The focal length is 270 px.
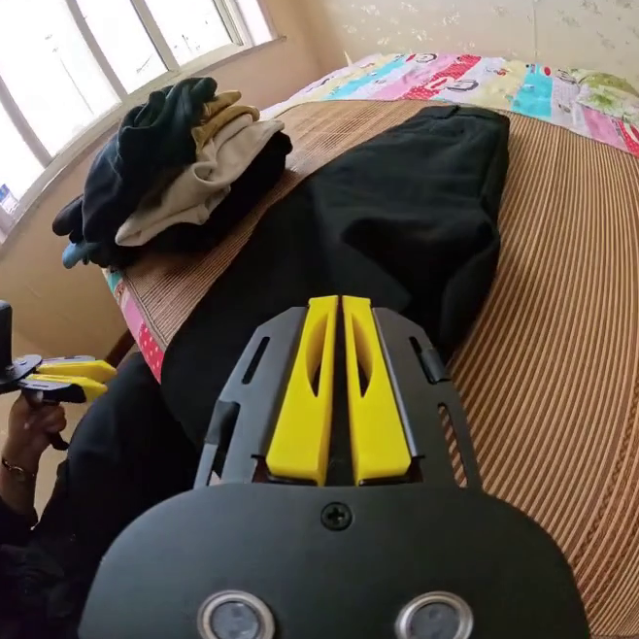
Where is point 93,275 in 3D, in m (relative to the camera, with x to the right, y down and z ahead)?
(-1.212, -0.218, 1.159)

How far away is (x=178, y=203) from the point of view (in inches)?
14.40

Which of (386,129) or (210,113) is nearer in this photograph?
(210,113)

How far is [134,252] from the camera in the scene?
0.518 m

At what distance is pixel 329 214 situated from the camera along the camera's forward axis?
0.351 meters

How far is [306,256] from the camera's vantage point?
1.124 feet

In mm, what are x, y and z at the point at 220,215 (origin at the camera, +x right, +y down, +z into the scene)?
(-178, -184, 448)

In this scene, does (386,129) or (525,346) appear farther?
(386,129)

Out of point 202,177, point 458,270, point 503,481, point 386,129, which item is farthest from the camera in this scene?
point 386,129

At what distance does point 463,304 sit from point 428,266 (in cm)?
5.0

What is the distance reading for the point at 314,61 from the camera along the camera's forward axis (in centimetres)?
130.6

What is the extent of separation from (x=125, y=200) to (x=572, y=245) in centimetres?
63.9

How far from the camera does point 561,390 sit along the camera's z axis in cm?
18.8

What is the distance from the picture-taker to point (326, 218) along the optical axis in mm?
347

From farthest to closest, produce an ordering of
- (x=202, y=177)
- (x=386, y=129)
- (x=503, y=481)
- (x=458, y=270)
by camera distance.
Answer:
(x=386, y=129) > (x=202, y=177) > (x=458, y=270) > (x=503, y=481)

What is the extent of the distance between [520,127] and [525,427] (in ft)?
2.056

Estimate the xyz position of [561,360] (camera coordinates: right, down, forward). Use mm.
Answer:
(238, 44, 201)

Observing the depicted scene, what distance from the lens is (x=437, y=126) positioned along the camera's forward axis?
0.408 m

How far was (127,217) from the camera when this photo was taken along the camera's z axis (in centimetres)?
36.1

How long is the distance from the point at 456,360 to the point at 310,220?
0.883 ft

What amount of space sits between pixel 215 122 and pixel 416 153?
0.355m

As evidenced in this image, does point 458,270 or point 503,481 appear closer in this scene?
point 503,481

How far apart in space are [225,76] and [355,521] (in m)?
1.841
